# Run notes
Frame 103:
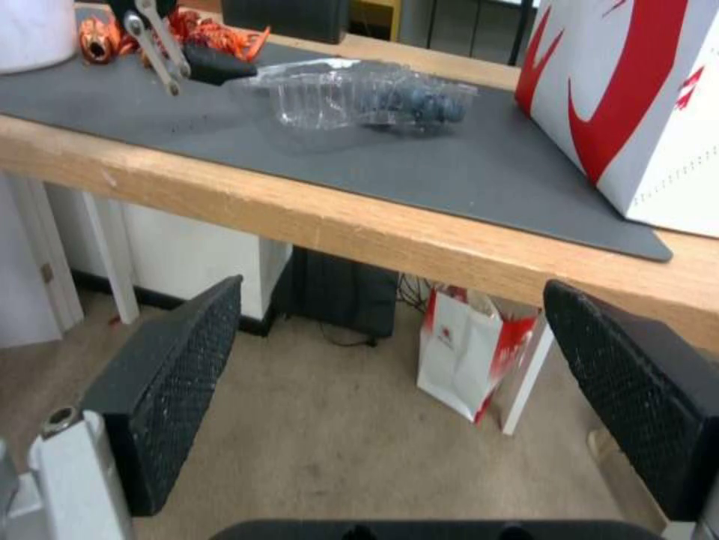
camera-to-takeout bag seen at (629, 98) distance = 294 millimetres.
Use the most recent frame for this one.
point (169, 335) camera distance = 81 millimetres.
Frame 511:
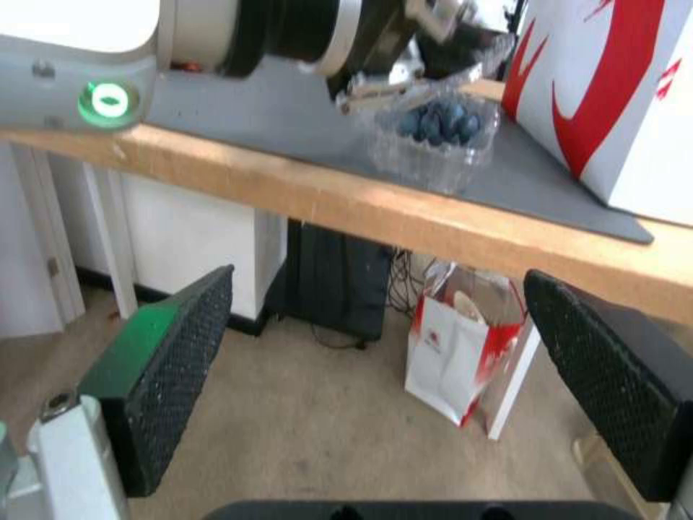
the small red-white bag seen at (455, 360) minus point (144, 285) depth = -246 millimetres.
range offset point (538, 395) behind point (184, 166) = 1043 millimetres.
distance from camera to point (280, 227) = 1368 millimetres.
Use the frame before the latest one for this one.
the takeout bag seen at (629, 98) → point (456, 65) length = 458 millimetres.
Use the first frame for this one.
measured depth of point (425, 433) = 1150 millimetres.
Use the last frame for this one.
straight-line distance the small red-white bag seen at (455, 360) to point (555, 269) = 895 millimetres.
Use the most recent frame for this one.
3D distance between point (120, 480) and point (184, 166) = 225 millimetres.
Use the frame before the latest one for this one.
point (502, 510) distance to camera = 1024 millimetres.
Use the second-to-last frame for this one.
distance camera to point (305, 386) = 1202 millimetres.
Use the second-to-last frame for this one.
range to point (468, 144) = 377 millimetres.
